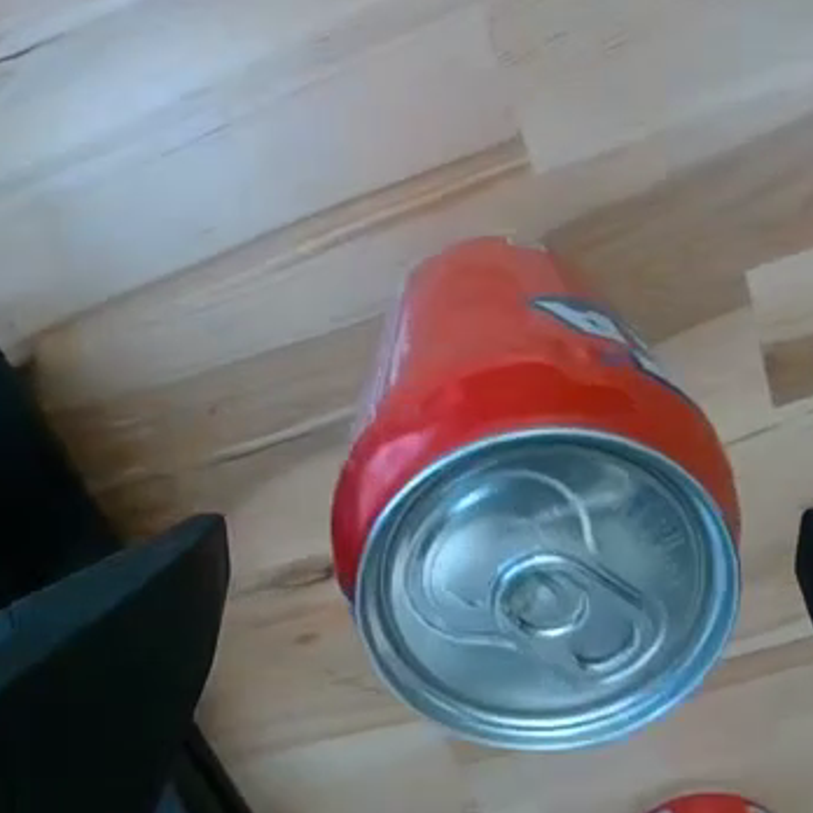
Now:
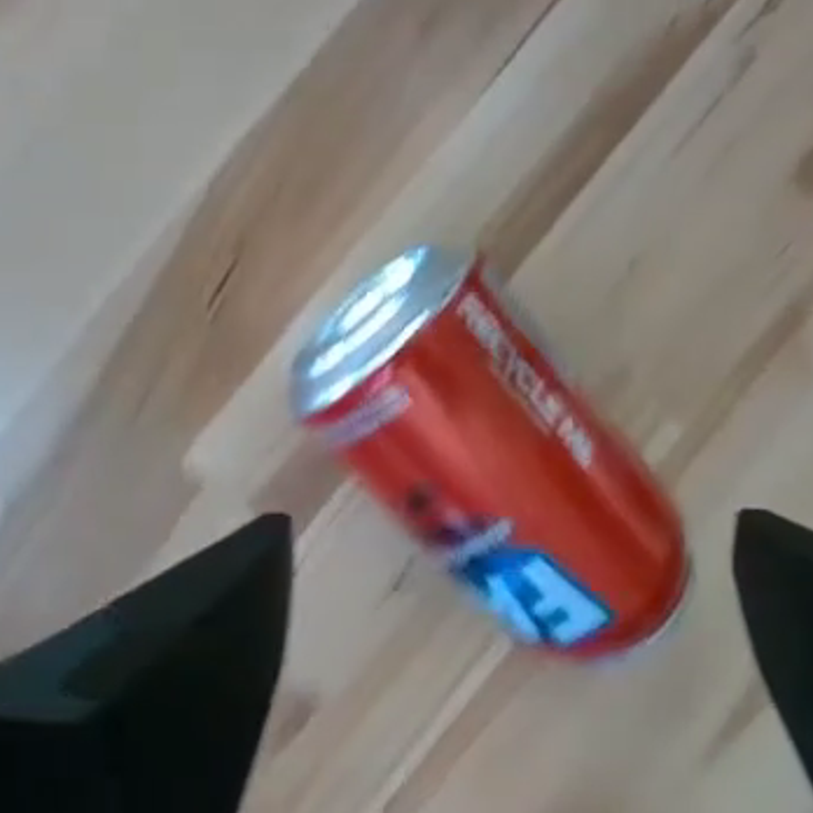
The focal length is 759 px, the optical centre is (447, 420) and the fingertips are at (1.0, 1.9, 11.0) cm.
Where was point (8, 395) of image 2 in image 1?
[655, 114]
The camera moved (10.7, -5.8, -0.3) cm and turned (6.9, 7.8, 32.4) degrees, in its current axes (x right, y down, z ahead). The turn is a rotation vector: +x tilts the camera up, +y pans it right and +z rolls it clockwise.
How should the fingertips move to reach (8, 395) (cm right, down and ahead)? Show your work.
In image 1: (655, 114)
Lens distortion: small
Without the rotation = (655, 114) rotated by (-6.9, -7.8, -32.4) degrees = (387, 183)
Shift in x = 387 - 8 = 379 px
Pixels from centre = 387 - 447 = -60 px
Depth = (focal length · move right - pixels from centre · move ahead) / shift = (759 · 10.7 - (-60) · (-0.3)) / 379 = (8121.3 - 18) / 379 = 8103.3 / 379 = 21.4 cm
Right of the camera = (x - centre x) · depth / focal length = (8 - 447) · 21.4 / 759 = -12.4 cm
Down from the camera = (y - centre y) · depth / focal length = (395 - 420) · 21.4 / 759 = -0.7 cm
Offset = (right, down, depth) - fingertips = (-12.4, -0.7, 21.4) - (1.0, 1.9, 11.0) = (-13.4, -2.6, 10.4) cm
Between the fingers? no
